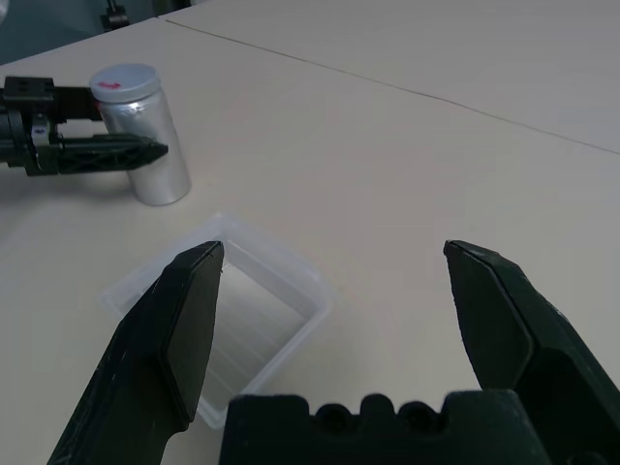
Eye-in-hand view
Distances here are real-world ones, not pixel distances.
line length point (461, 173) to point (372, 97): 0.192 metres.
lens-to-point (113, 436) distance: 0.064 metres.
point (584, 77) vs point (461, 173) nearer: Point (461, 173).
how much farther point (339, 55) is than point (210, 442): 0.413 metres.
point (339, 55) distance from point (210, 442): 0.598 metres.
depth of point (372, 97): 0.514 metres.
